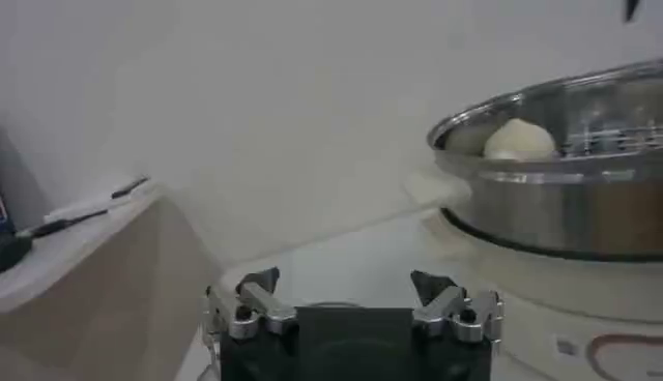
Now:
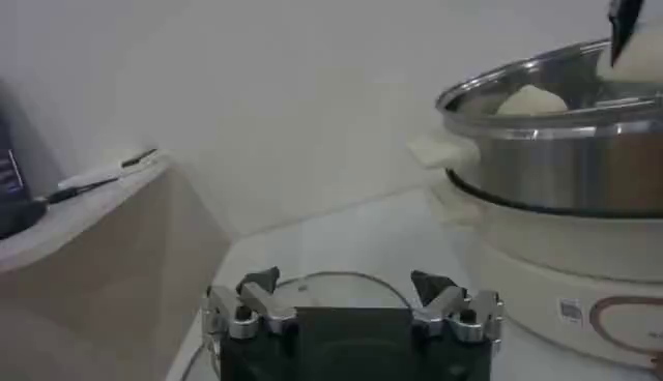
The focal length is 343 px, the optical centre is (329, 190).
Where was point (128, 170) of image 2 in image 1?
[118, 201]
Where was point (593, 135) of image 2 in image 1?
[580, 181]
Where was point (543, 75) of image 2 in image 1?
[529, 108]
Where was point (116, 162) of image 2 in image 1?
[106, 193]
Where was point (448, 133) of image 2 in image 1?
[439, 170]
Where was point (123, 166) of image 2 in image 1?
[113, 197]
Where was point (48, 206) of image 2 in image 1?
[34, 240]
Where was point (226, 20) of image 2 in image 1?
[218, 52]
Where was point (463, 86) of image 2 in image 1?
[453, 119]
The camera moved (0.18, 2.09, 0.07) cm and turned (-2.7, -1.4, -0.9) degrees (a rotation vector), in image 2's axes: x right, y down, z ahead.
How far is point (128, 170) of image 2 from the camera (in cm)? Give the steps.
Same point in image 1: (118, 201)
Lens distortion: small
Without the rotation = (118, 201) rotated by (2.7, 1.4, 0.9) degrees = (129, 182)
Parallax in y = 182 - 170 = 12 px
Pixels from centre = 182 - 190 = -8 px
Depth = (focal length · move down - pixels from centre · move ahead) / parallax = (343 · 2.09 - (-8) · 0.07) / 12 = (716.87 - (-0.56)) / 12 = 717.43 / 12 = 59.8 cm
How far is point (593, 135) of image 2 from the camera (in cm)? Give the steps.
Same point in image 1: (580, 181)
Lens distortion: small
Without the rotation = (580, 181) rotated by (2.7, 1.4, 0.9) degrees = (594, 169)
Parallax in y = 169 - 135 = 34 px
Pixels from centre = 169 - 190 = -21 px
Depth = (focal length · move down - pixels from centre · move ahead) / parallax = (343 · 2.09 - (-21) · 0.07) / 34 = (716.87 - (-1.47)) / 34 = 718.34 / 34 = 21.1 cm
